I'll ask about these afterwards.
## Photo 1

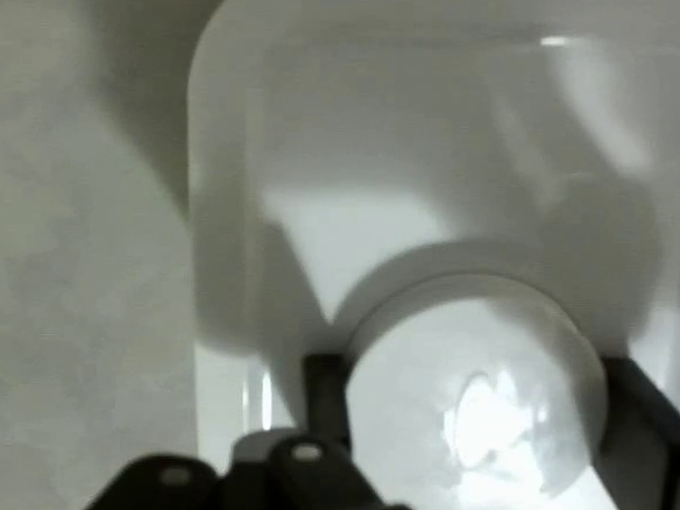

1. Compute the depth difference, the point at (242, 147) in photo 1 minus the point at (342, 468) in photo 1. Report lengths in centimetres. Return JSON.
{"estimate_cm": 2.9}
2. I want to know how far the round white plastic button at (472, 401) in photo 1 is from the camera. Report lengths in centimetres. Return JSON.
{"estimate_cm": 15.5}
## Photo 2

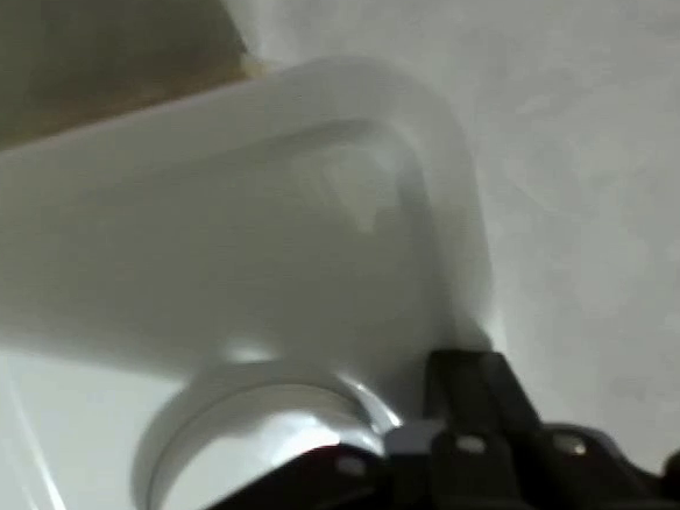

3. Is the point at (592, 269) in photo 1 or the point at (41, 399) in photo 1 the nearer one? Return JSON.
{"estimate": "point at (592, 269) in photo 1"}
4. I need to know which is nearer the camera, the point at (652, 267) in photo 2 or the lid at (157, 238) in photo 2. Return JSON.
{"estimate": "lid at (157, 238) in photo 2"}
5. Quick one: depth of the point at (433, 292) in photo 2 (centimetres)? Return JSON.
{"estimate_cm": 17.8}
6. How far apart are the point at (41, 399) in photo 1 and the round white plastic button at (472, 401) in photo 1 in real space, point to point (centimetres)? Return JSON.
{"estimate_cm": 24.9}
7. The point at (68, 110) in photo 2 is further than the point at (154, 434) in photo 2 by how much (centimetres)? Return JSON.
{"estimate_cm": 12.5}
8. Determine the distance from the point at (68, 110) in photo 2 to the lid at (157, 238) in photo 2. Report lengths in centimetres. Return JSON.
{"estimate_cm": 15.5}
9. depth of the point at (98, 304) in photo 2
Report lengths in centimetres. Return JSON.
{"estimate_cm": 16.9}
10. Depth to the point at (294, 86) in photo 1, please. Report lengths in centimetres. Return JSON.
{"estimate_cm": 14.6}
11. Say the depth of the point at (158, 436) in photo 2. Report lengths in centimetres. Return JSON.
{"estimate_cm": 17.8}
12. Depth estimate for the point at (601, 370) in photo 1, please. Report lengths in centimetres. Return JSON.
{"estimate_cm": 15.6}
